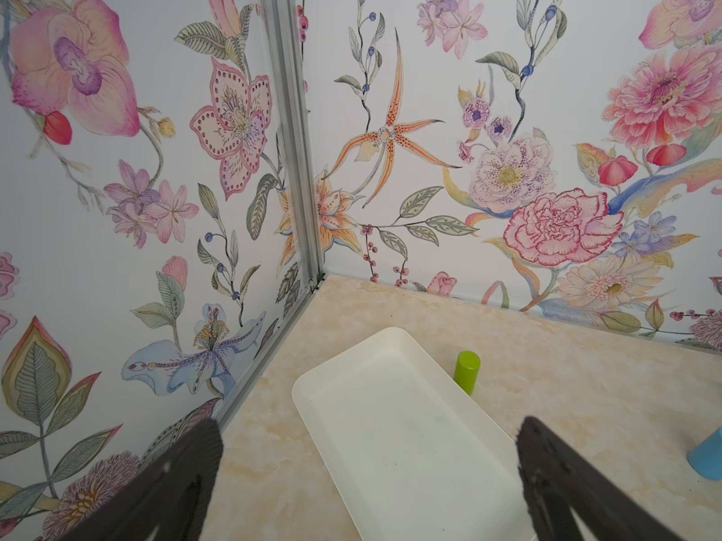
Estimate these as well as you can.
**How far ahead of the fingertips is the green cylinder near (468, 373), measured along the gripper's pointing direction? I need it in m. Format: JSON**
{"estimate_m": 0.235}

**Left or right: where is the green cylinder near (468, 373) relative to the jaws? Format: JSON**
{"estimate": "right"}

